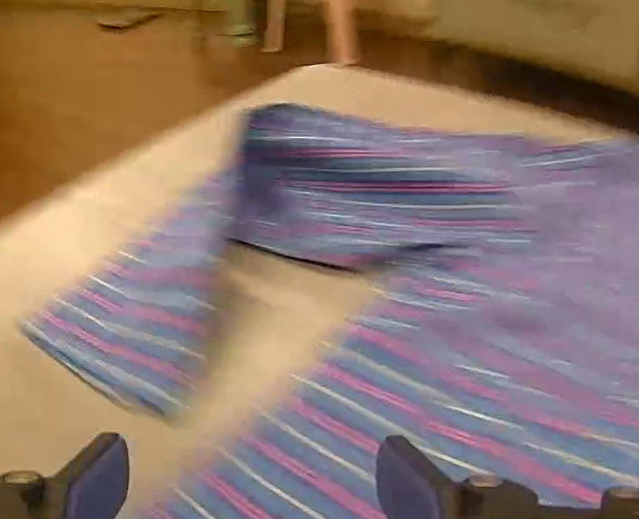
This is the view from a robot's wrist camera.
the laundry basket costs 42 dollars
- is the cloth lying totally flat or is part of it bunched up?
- part of it is bunched up
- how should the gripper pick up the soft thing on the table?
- pinch it gently by an edge
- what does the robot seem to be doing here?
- folding or spreading out fabric
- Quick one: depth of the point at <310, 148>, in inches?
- 16.2 inches
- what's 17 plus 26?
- 43
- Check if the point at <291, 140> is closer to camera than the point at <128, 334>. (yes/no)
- No
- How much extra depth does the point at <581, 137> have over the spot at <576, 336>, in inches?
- 7.0 inches
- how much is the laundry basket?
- 42 dollars
